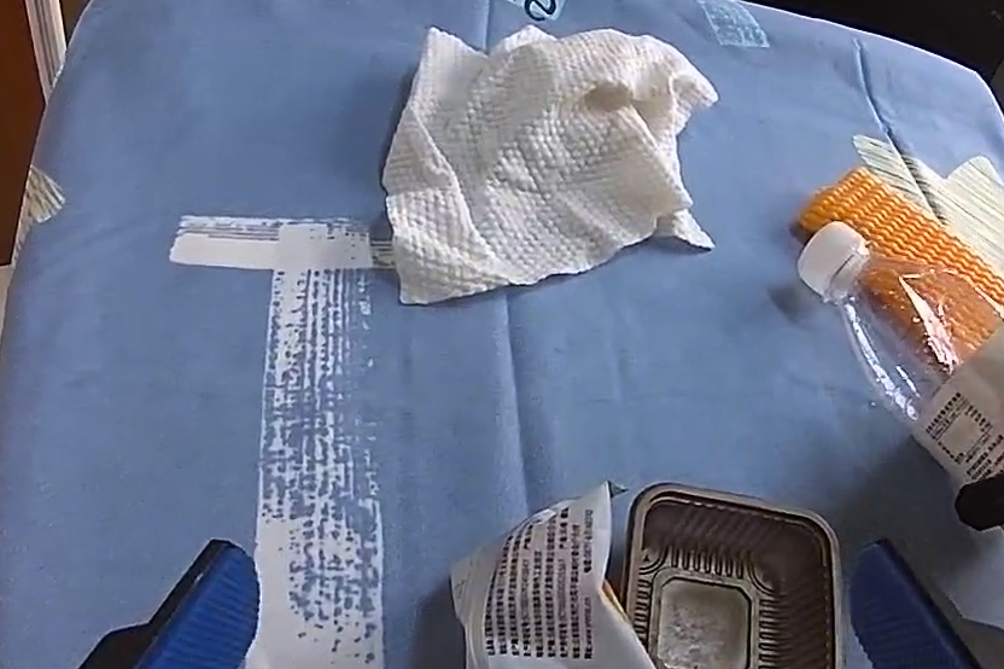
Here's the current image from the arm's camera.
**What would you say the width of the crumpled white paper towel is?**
5.0 inches.

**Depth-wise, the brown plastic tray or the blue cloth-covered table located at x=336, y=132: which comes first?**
The brown plastic tray.

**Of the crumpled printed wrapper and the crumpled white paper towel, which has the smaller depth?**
The crumpled printed wrapper.

